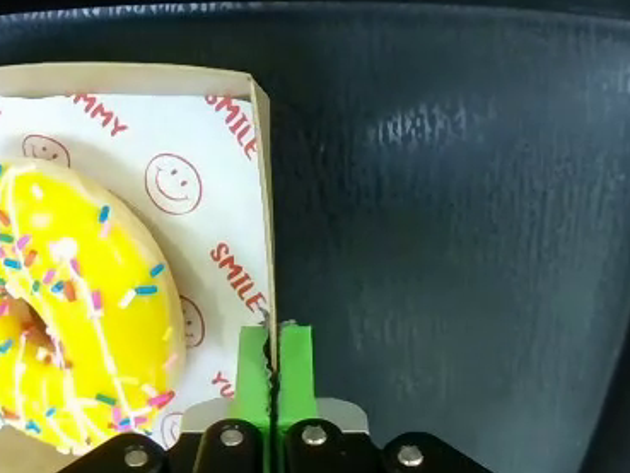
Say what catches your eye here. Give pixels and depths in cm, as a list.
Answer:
- cardboard box (229, 139): 15.3 cm

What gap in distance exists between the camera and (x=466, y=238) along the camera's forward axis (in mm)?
201

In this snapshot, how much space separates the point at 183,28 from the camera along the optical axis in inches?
6.74

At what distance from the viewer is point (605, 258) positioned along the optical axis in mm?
208

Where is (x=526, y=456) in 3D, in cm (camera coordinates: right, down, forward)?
(9.2, 9.5, 24.6)

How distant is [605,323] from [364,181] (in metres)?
0.112

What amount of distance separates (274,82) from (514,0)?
77 mm

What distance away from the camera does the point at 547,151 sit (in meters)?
0.191

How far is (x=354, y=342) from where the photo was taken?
0.706 ft

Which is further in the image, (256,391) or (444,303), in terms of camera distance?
(444,303)

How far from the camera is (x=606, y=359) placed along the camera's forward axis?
0.746 ft

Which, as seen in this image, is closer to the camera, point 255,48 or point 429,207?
point 255,48

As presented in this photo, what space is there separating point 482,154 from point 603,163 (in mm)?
45

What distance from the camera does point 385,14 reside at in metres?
0.172

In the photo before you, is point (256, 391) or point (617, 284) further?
point (617, 284)

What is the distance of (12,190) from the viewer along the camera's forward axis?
15.1 cm

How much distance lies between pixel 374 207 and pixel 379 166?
0.014 metres

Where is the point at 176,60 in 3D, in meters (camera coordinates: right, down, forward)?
(-0.041, -0.052, 0.176)
